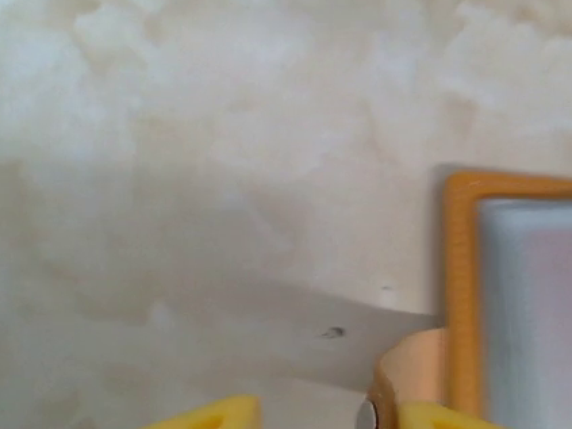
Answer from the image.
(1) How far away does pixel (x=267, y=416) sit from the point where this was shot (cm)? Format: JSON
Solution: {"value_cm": 13.2}
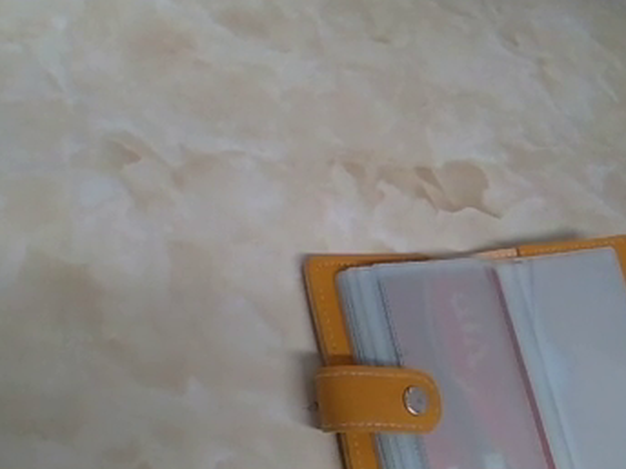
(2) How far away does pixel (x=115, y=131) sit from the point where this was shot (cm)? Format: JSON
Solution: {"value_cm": 25.1}
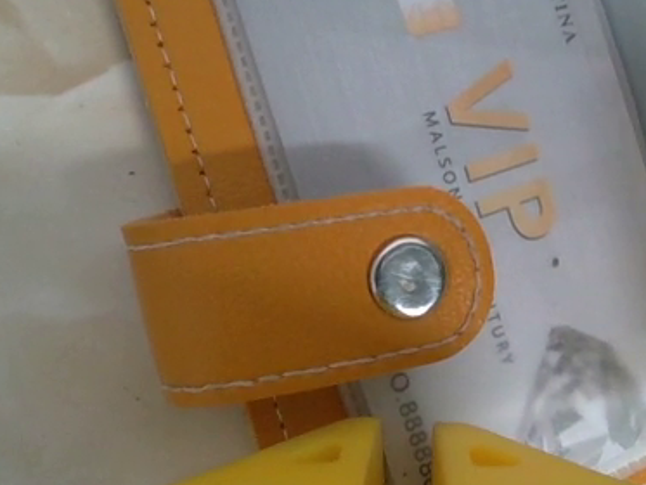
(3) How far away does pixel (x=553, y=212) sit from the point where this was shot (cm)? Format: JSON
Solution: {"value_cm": 9.7}
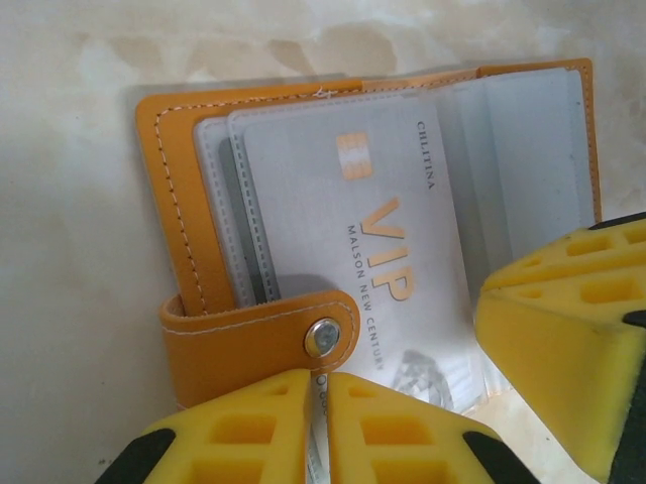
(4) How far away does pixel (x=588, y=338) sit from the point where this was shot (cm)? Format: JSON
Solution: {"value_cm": 7.3}
